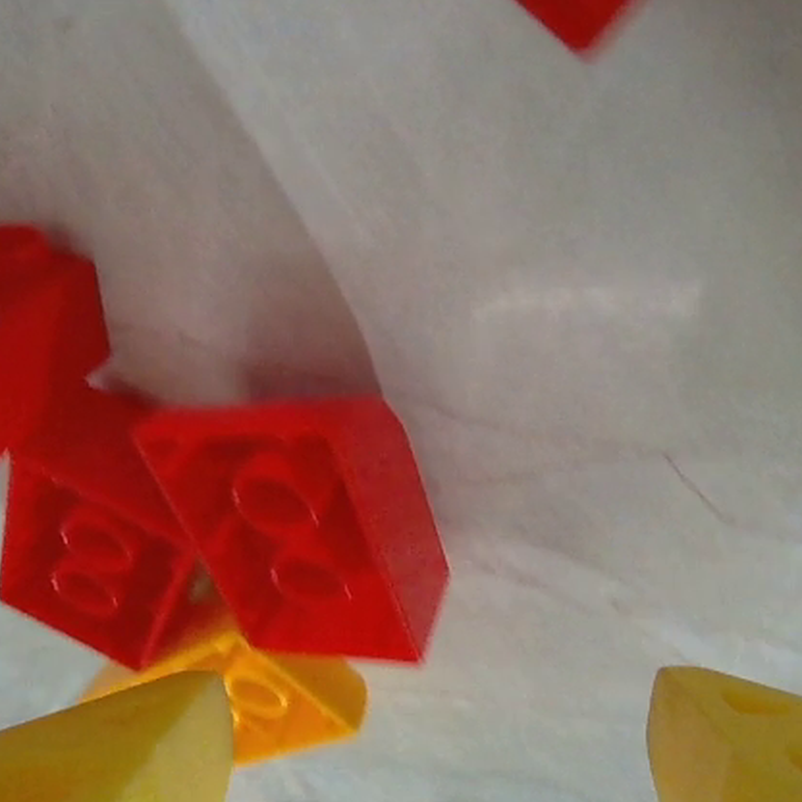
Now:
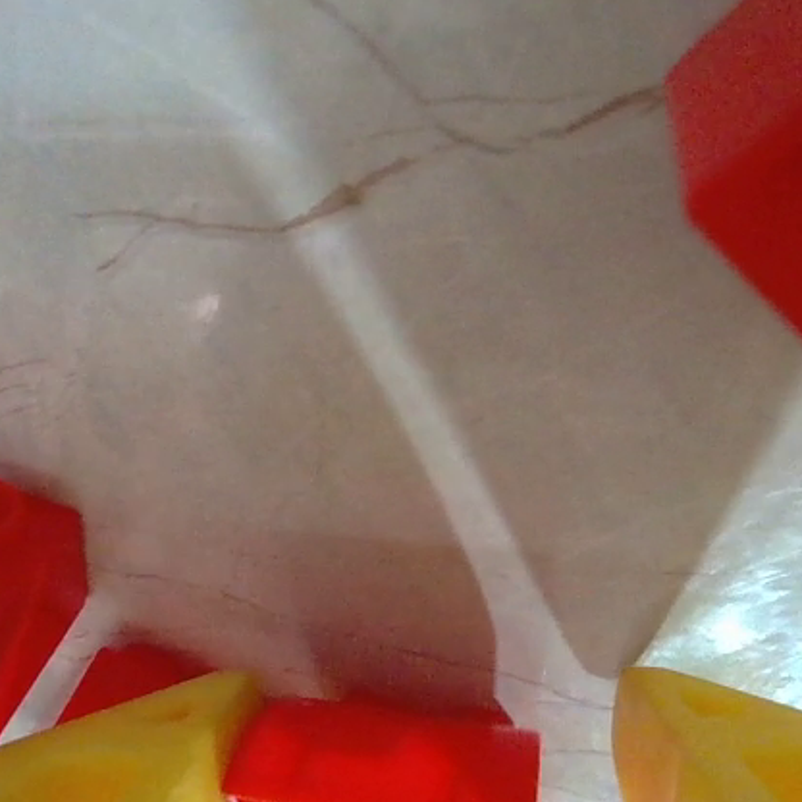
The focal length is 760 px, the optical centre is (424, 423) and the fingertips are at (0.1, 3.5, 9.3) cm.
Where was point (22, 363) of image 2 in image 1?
[18, 124]
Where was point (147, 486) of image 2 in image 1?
[119, 229]
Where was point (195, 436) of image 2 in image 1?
[142, 175]
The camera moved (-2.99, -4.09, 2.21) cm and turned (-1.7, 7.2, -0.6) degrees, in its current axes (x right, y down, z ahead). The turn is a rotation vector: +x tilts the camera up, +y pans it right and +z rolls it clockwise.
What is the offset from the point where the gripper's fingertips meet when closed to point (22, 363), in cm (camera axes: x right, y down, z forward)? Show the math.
Match in image 1: (18, 124)
Lens distortion: small
Corrected for the turn = (18, 124) rotated by (1.7, -7.2, 0.6) degrees = (-117, 67)
Shift in y = 67 - 363 = -296 px
Pixels from centre = 67 - 423 = -356 px
Depth = (focal length × move down - pixels from centre × move ahead) / shift = (760 × (-4.09) - (-356) × 2.21) / (-296) = (-3108.4 - (-786.76)) / (-296) = -2321.64 / (-296) = 7.8 cm
Right of the camera = (x - centre x) × depth / focal length = (22 - 424) × 7.8 / 760 = -4.1 cm
Down from the camera = (y - centre y) × depth / focal length = (363 - 423) × 7.8 / 760 = -0.6 cm
Offset = (right, down, depth) - fingertips = (-4.1, -0.6, 7.8) - (0.1, 3.5, 9.3) = (-4.2, -4.1, -1.5) cm
Would closing now pinch that exact spot? no
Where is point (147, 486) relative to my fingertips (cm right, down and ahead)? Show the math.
Match in image 1: (119, 229)
Lens distortion: small
Corrected for the turn = (119, 229) rotated by (1.7, -7.2, 0.6) degrees = (1, 188)
Shift in y = 188 - 486 = -298 px
Pixels from centre = 188 - 423 = -235 px
Depth = (focal length × move down - pixels from centre × move ahead) / shift = (760 × (-4.09) - (-235) × 2.21) / (-298) = (-3108.4 - (-519.35)) / (-298) = -2589.05 / (-298) = 8.7 cm
Right of the camera = (x - centre x) × depth / focal length = (147 - 424) × 8.7 / 760 = -3.2 cm
Down from the camera = (y - centre y) × depth / focal length = (486 - 423) × 8.7 / 760 = 0.7 cm
Offset = (right, down, depth) - fingertips = (-3.2, 0.7, 8.7) - (0.1, 3.5, 9.3) = (-3.3, -2.8, -0.6) cm
Would closing now pinch that exact spot? no
